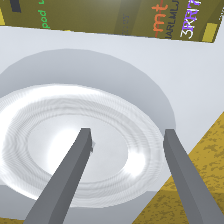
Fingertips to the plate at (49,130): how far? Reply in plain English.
Close to 0.126 m.

